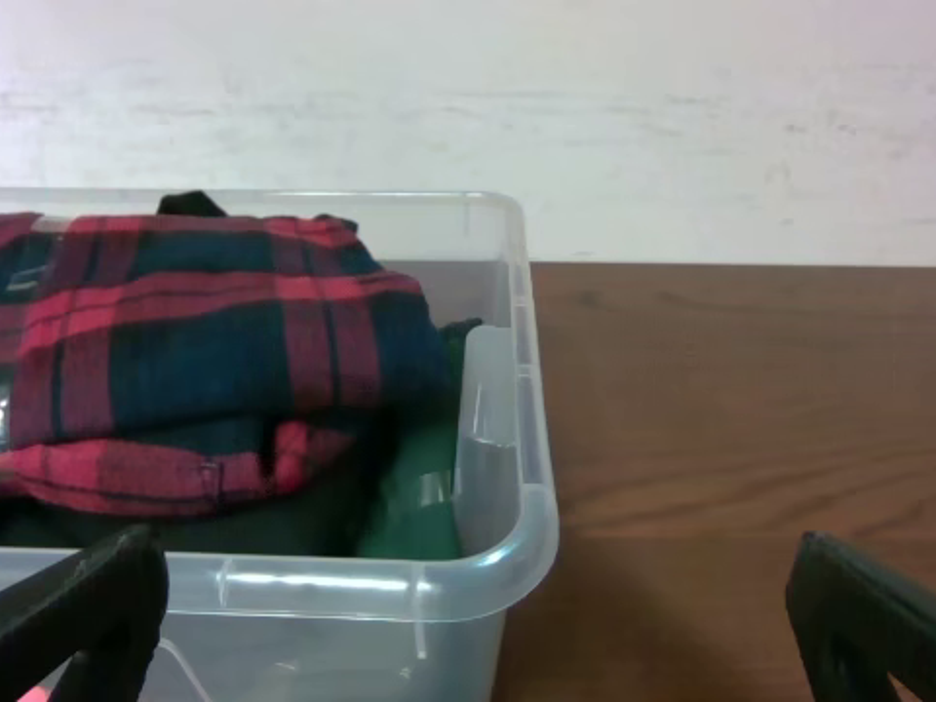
- How much do the fingers need to go left or right to get in line with the plaid located at (205, 351)?
- Left 8.4 centimeters.
- How far is the plaid located at (205, 351) from me, looking through this camera?
- 19.5 centimeters.
